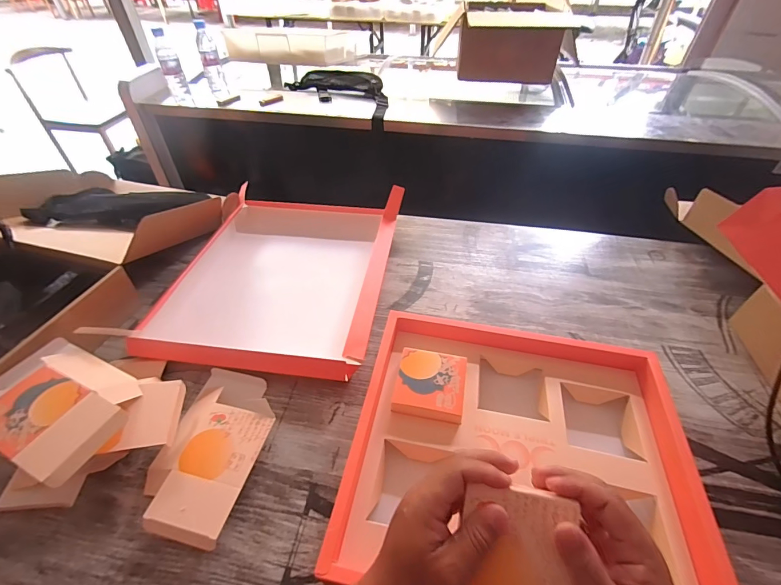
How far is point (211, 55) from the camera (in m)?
1.109
